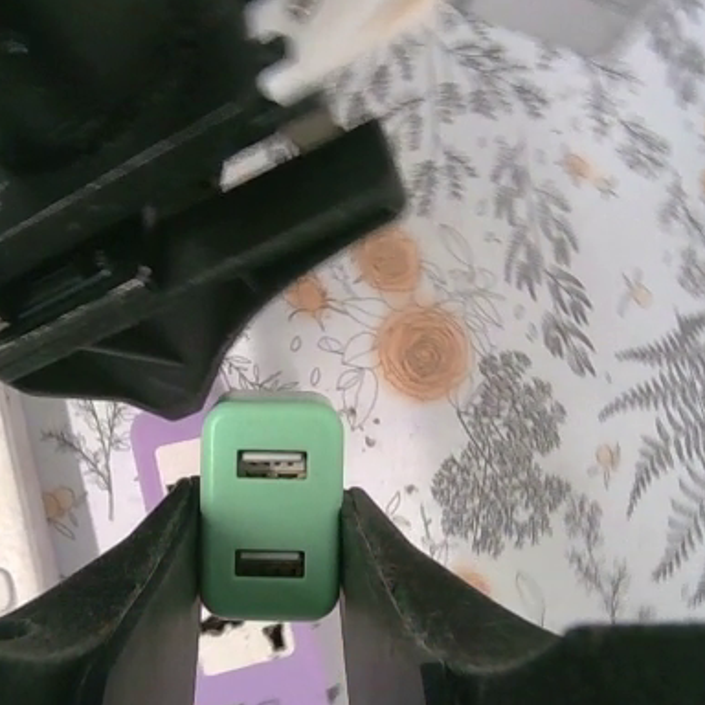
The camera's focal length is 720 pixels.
How wide must the gripper open to fit around the teal plug at column 270, row 447 (mm)? A rough figure will do.
Answer:
25
what is distance of the teal plug at column 270, row 447 to the camera
Report lengths in mm. A rough figure will do.
Answer:
127
Along its longest axis, how long is the teal plug at column 270, row 447 (mm)? A rough figure will do.
Answer:
41
